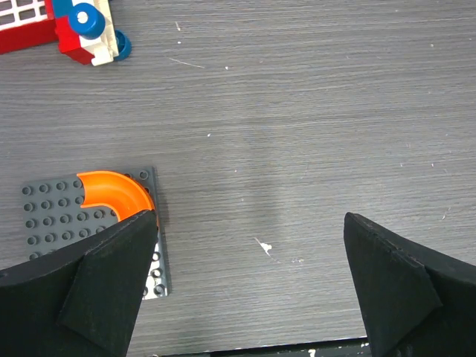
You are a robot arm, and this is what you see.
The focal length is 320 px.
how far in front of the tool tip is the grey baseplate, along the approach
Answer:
8.2 centimetres.
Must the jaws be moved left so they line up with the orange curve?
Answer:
Yep.
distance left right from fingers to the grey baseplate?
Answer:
18.2 centimetres left.
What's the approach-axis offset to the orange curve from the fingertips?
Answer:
10.0 centimetres.
